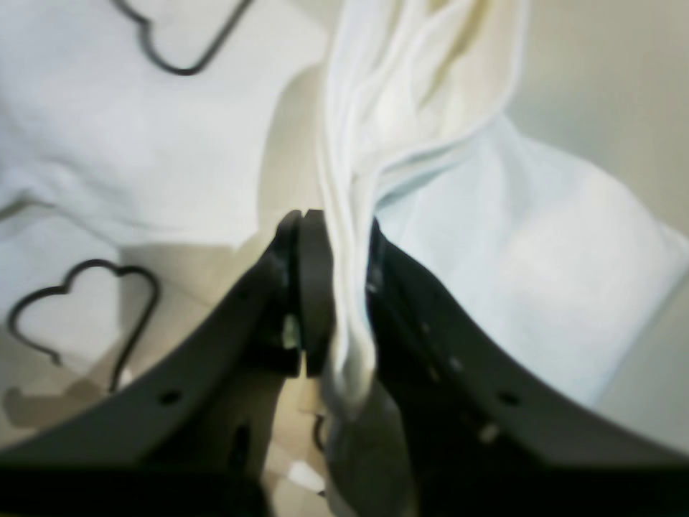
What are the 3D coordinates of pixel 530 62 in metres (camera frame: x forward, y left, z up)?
(0.164, -0.080, 0.084)

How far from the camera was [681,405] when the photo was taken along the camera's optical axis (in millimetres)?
188

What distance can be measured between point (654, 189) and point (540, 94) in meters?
0.072

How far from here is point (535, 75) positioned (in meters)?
0.165

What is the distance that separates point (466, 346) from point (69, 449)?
5.9 centimetres

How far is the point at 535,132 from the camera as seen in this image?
0.548 feet

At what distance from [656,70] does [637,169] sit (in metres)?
0.046

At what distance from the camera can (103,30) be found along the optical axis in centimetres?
14.5

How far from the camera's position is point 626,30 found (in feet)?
0.553

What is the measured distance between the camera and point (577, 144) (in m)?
0.169

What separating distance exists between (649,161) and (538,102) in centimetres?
6.2

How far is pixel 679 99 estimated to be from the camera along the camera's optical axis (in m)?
0.174

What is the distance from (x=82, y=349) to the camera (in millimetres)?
139

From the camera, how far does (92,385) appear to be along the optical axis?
139mm

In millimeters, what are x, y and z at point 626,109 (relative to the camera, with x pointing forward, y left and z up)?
(171, -127, 67)

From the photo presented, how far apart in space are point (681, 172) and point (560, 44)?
0.278 feet

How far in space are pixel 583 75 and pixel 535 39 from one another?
0.027 meters

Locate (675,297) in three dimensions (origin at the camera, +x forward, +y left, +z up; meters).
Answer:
(0.181, -0.160, -0.019)
